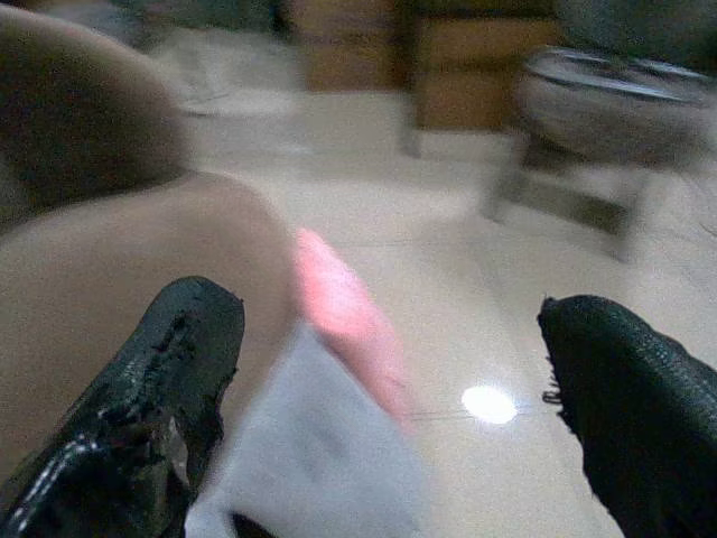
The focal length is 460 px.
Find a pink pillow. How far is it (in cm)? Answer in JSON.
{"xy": [341, 318], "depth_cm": 66.7}
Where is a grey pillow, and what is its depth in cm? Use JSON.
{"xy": [314, 460], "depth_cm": 54.9}
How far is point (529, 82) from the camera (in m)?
1.149
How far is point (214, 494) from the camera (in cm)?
49.5
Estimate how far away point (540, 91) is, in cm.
111.7
